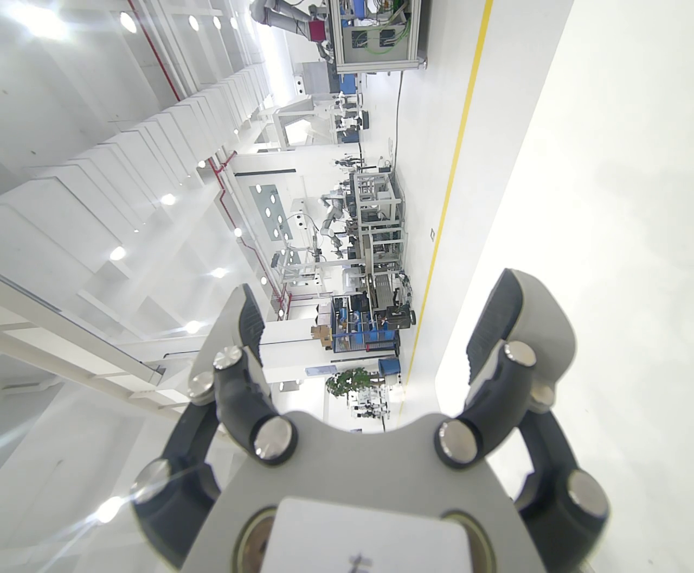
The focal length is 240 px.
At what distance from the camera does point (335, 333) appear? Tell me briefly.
From where the picture was taken, point (335, 333) is about 5.511 m away.

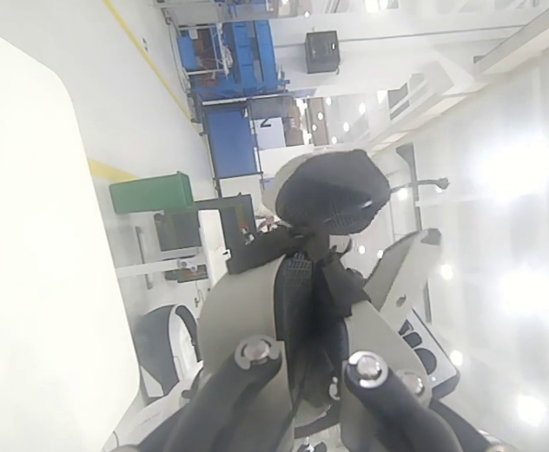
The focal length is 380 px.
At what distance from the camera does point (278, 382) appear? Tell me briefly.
From where the picture was taken, point (278, 382) is about 0.089 m away.

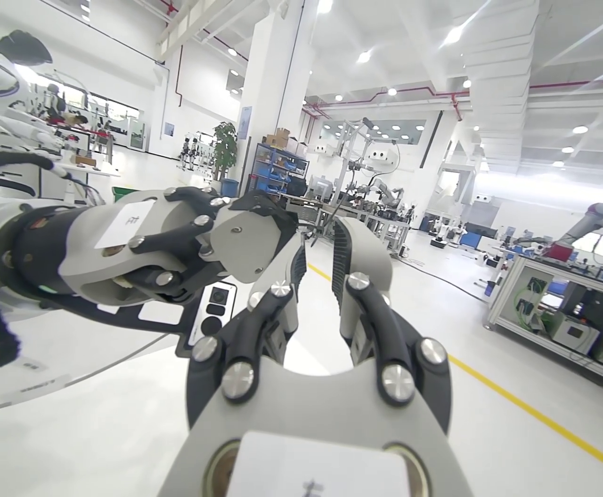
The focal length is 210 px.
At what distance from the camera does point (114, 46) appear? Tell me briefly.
From where the picture was taken, point (114, 46) is about 5.130 m away.

